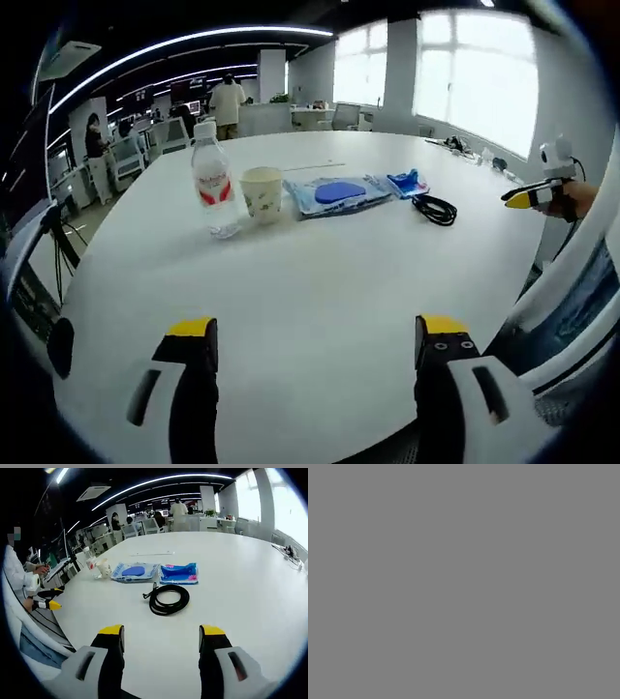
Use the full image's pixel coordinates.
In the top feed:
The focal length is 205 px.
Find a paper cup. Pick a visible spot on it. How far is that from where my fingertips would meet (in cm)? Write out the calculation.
Where the fingertips would meet: pixel (312, 308), depth ~ 12.4 cm
Paper cup: pixel (261, 194), depth ~ 29.5 cm
Ahead = object depth - fingertip depth = 29.5 - 12.4 = 17.1 cm
Right of the fingertips ~ -8.0 cm
Down from the fingertips ~ -10.3 cm
Distance = sqrt(ahead**2 + right**2 + down**2) = sqrt(17.1**2 + (-8.0)**2 + (-10.3)**2) = 21.5 cm
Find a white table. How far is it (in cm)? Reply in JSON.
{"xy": [290, 291], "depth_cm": 23.0}
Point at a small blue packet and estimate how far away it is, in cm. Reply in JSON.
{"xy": [408, 183], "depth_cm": 48.0}
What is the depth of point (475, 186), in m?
0.576
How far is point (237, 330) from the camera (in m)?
0.183
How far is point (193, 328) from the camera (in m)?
0.084
